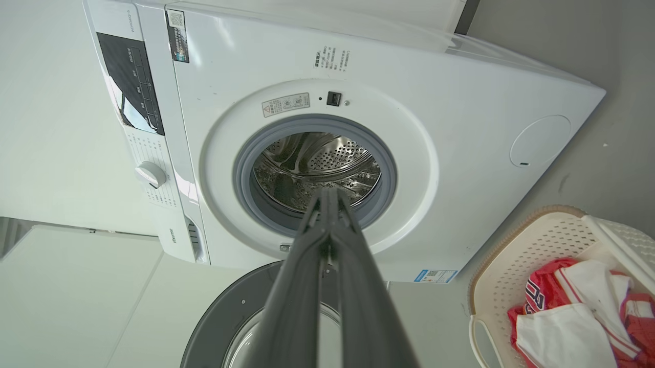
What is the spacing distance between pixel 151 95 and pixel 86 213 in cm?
158.5

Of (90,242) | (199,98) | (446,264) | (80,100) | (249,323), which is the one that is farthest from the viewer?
(90,242)

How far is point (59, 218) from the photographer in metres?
1.491

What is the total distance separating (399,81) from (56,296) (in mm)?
1579

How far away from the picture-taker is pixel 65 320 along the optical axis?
964 mm

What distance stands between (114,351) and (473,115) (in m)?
1.382

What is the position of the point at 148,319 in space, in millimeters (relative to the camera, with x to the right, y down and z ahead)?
(-735, 577, 1028)

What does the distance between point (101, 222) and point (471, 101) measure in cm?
198.2

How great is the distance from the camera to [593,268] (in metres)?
0.380

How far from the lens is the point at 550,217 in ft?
1.270

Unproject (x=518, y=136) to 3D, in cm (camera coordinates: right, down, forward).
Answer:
(35.6, -8.3, 45.3)

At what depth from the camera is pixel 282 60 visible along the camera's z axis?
365mm

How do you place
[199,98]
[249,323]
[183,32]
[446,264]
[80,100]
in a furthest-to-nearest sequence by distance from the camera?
[80,100] → [446,264] → [249,323] → [199,98] → [183,32]

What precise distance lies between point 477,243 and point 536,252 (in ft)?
0.663

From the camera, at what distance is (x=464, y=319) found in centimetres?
73.8

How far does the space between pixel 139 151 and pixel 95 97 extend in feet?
2.903

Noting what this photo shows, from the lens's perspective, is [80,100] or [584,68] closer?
[584,68]

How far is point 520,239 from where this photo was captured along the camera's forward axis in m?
0.438

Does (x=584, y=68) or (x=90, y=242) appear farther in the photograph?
(x=90, y=242)

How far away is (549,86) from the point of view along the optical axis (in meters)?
0.397

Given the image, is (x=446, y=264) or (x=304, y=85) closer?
(x=304, y=85)

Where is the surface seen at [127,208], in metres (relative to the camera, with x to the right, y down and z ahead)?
(-1.133, 0.157, 1.425)

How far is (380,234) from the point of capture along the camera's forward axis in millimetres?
643
